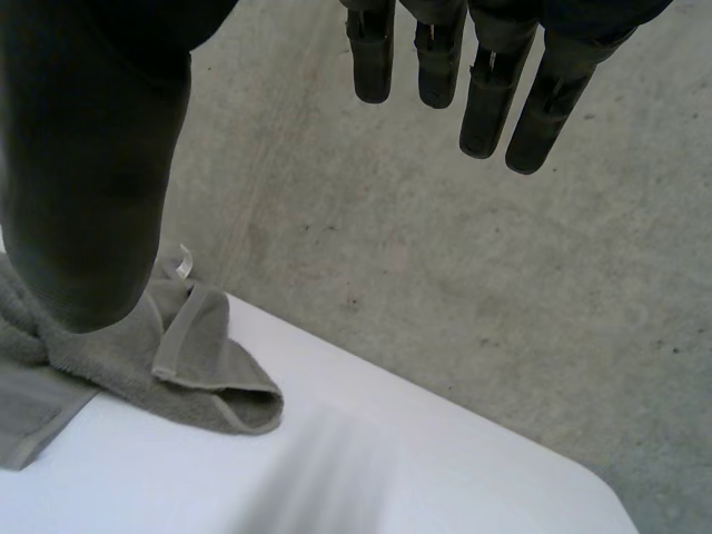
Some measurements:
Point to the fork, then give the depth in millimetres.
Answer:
I don't see the fork anywhere in the frame.
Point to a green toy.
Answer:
I can't answer that: there isn't a green toy in the photo.
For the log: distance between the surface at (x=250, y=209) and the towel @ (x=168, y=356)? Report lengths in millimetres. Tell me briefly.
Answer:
Best guess: 341 mm.
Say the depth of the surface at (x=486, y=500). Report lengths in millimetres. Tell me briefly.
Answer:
460 mm or so.
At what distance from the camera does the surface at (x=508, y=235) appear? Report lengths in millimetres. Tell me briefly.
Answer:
617 mm.
